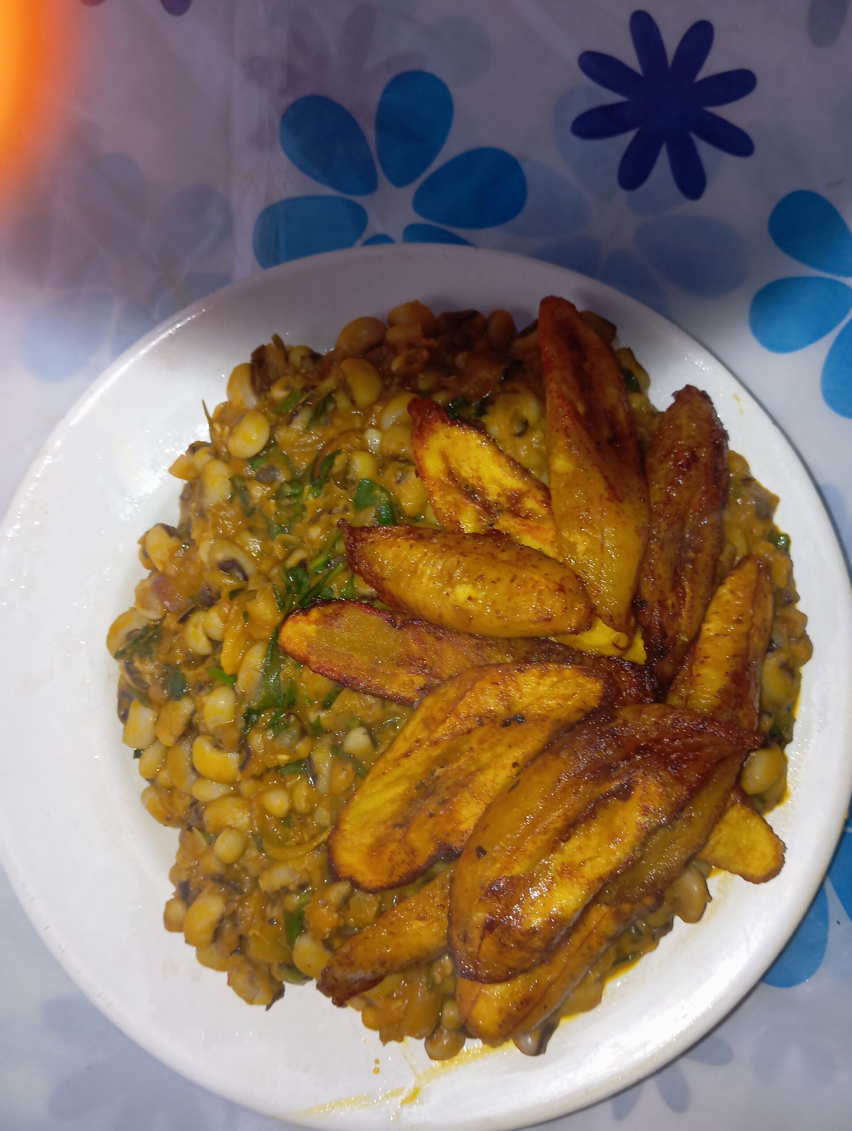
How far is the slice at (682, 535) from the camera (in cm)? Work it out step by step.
Endpoints: (687, 386), (667, 684)
Actual size ≈ 8.0 cm
Apparent size = √((687 - 667)² + (684 - 386)²) = 299 px
Focal length ≈ 920 px
Depth = focal length × actual size / apparent size = 920 × 8.0 / 299 = 24.6 cm
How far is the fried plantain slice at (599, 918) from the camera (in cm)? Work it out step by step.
Endpoints: (457, 1001), (740, 766)
Actual size ≈ 9.7 cm
Apparent size = √((740 - 457)² + (1001 - 766)²) = 368 px
Depth = focal length × actual size / apparent size = 920 × 9.7 / 368 = 24.2 cm
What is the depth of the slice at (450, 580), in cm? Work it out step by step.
Endpoints: (352, 569), (585, 589)
Actual size ≈ 5.9 cm
Apparent size = √((585 - 352)² + (589 - 569)²) = 234 px
Depth = focal length × actual size / apparent size = 920 × 5.9 / 234 = 23.2 cm
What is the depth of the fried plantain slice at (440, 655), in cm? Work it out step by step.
Endpoints: (282, 623), (652, 699)
Actual size ≈ 9.9 cm
Apparent size = √((652 - 282)² + (699 - 623)²) = 378 px
Depth = focal length × actual size / apparent size = 920 × 9.9 / 378 = 24.1 cm
